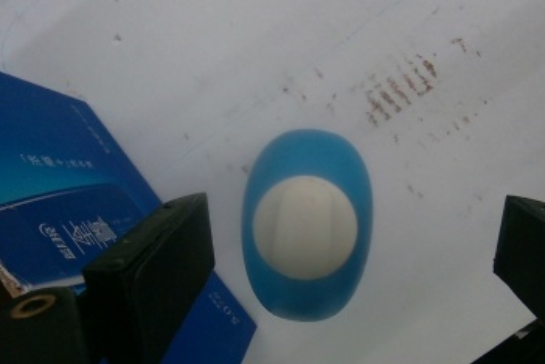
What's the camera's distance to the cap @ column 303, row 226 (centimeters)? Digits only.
10
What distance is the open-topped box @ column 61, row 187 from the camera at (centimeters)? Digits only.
19
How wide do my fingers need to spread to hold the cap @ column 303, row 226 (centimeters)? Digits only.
3
